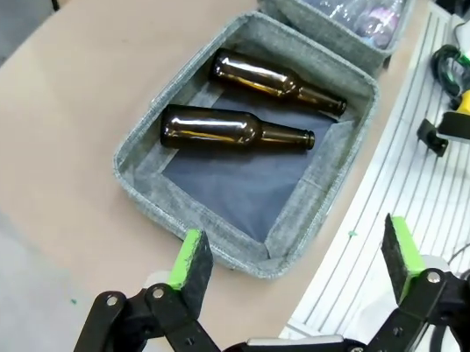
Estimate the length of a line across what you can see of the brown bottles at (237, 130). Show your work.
True size ≈ 4.2 cm
Endpoints: (237, 146), (238, 111)
Apparent size = √((238 - 237)² + (146 - 111)²) = 35 px
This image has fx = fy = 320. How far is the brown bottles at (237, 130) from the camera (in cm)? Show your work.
Depth = focal length × true size / apparent size = 320 × 4.2 / 35 = 38.4 cm
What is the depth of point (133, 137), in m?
0.338
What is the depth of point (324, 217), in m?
0.327
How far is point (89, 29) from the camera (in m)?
0.479
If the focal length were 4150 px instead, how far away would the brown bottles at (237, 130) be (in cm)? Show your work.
Depth = focal length × true size / apparent size = 4150 × 4.2 / 35 = 498.0 cm
